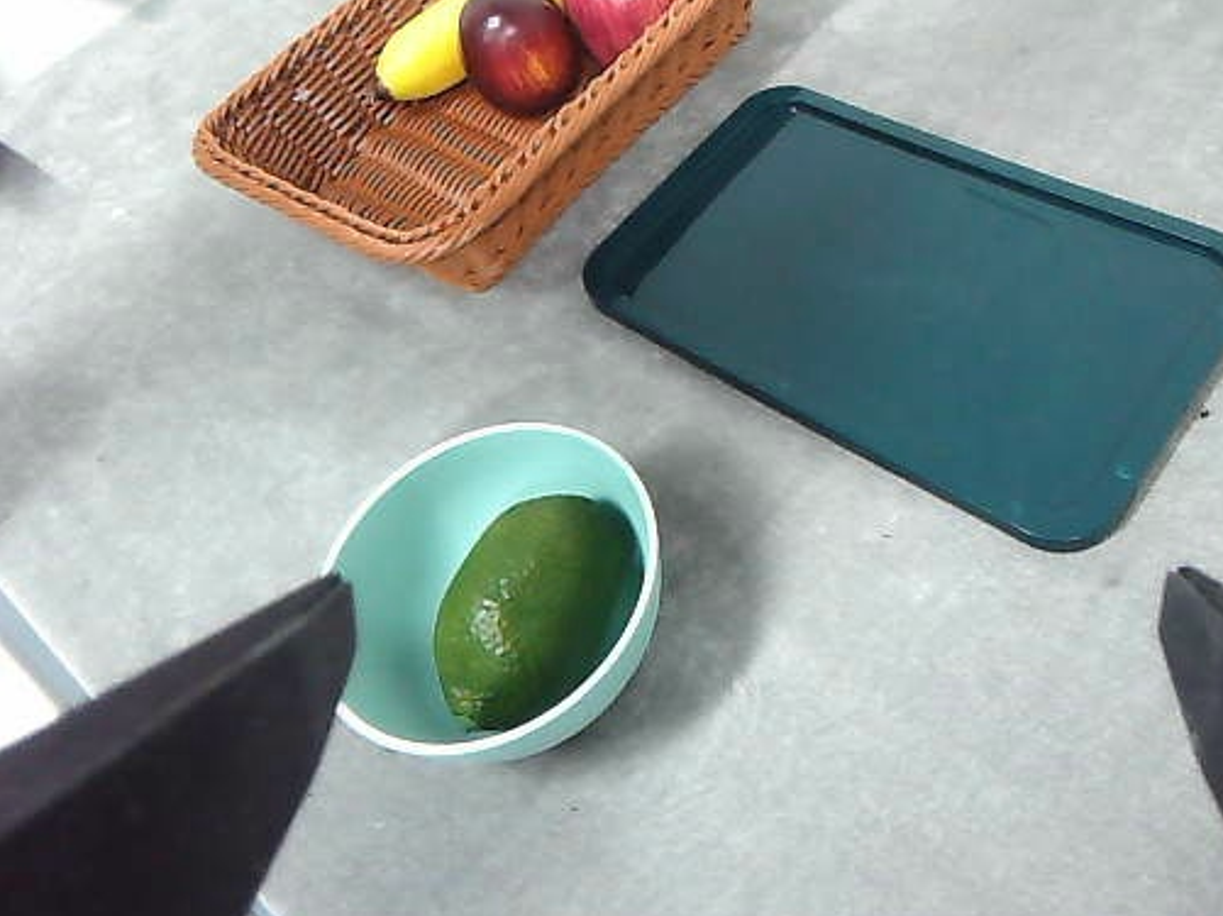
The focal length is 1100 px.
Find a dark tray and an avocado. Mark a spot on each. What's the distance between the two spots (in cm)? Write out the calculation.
Dark tray: pixel (989, 326), depth ≈ 45.5 cm
Avocado: pixel (538, 602), depth ≈ 36.5 cm
Offset across the image ≈ 19.3 cm
Depth offset = 45.5 - 36.5 = 9.0 cm
Distance = sqrt(offset across the image^2 + depth offset^2) = sqrt(19.3^2 + 9.0^2) = 21.3 cm
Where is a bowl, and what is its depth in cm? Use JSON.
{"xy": [413, 528], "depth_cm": 40.6}
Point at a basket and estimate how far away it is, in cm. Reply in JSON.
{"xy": [440, 184], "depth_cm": 56.8}
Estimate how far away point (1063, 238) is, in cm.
47.7
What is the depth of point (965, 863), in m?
0.337
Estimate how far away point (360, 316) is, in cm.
53.3
